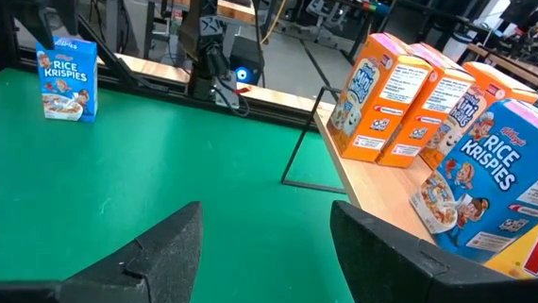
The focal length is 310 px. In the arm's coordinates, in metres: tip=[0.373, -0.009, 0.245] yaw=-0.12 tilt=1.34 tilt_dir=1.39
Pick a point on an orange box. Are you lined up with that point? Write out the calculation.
Orange box: at (449, 81)
Where the gripper would land, going straight down: below the image
Offset right in the image ≈ 0.186 m
Offset up in the image ≈ 0.214 m
Image right, in the arm's axes = (cos(yaw), sin(yaw)) = (cos(-0.12), sin(-0.12)) = (0.993, -0.120)
Image up, in the arm's axes = (-sin(yaw), cos(yaw)) = (0.120, 0.993)
Move = offset right * image right + offset up * image up = 0.186 * (0.993, -0.120) + 0.214 * (0.120, 0.993) = (0.210, 0.190) m
Goal = tip + move = (0.373, -0.009) + (0.210, 0.190) = (0.583, 0.181) m
Length of the move = sqrt(0.210^2 + 0.190^2) = 0.283 m
Lined up (within 0.02 m)? 0.283 >= 0.02, so no
